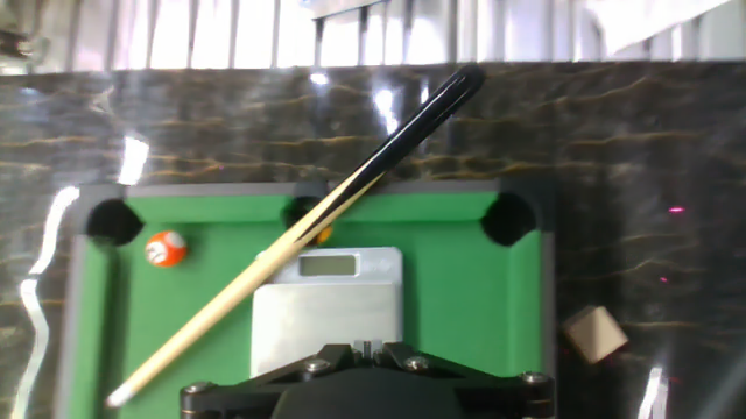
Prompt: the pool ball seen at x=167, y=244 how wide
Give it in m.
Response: 0.027 metres

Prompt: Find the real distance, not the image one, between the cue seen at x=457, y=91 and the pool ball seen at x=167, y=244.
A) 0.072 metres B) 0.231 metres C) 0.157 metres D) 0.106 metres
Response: B

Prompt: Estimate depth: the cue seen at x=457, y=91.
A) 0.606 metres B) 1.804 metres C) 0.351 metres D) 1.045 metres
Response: C

